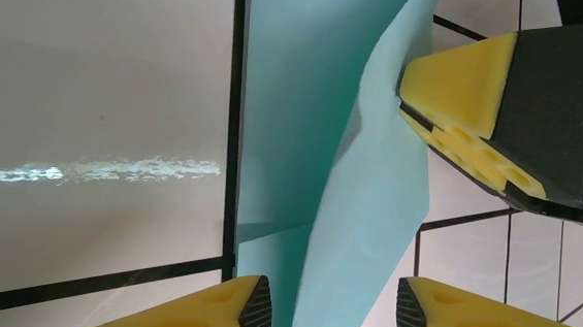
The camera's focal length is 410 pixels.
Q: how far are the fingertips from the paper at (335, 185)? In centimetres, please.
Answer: 6.1cm
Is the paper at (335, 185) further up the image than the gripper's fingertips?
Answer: yes
